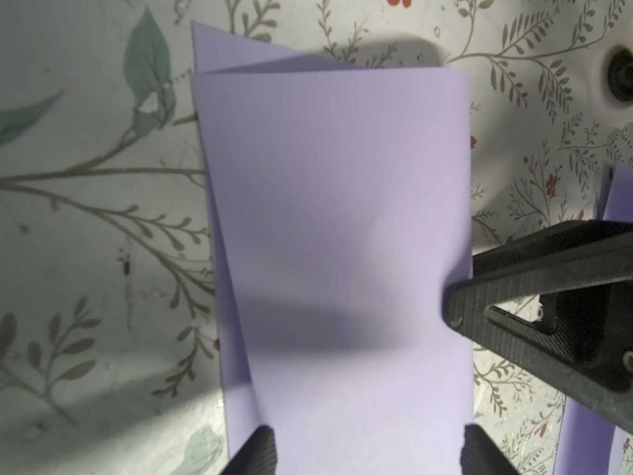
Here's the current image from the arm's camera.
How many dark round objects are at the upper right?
Just one.
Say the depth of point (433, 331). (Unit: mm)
It's roughly 120mm from the lens.
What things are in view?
Purple sheets that look like paper, a surface with a leafy pattern, black gripper parts and a dark round object at the upper right.
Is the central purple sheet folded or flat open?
It is folded over on itself.
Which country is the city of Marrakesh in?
Marrakesh is in Morocco.
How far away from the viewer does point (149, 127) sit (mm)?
Close to 98mm.
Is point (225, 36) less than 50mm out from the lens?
No.
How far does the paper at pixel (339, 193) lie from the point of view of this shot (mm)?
It's 111mm away.
